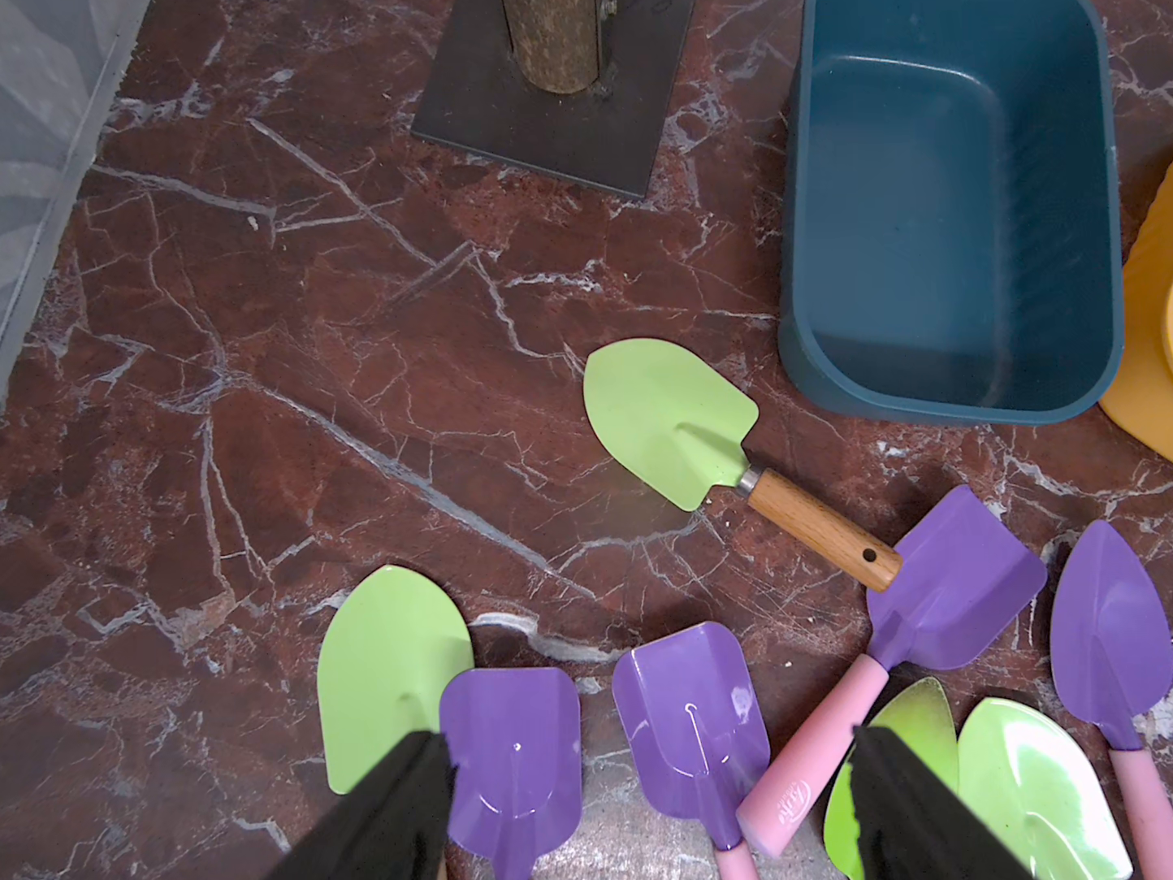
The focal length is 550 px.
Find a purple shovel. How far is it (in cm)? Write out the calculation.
Location: (971, 578)
Edge pixels: (770, 767), (1007, 529)
Size in pixels = √((1007 - 770)² + (767 - 529)²) = 336 px
Actual size ≈ 17.5 cm
Distance = focal length × actual size / size in pixels = 550 × 17.5 / 336 = 28.6 cm
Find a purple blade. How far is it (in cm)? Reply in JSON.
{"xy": [1113, 652], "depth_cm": 30.4}
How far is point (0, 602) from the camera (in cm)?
27.4
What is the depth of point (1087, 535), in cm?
30.0
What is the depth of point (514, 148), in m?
0.328
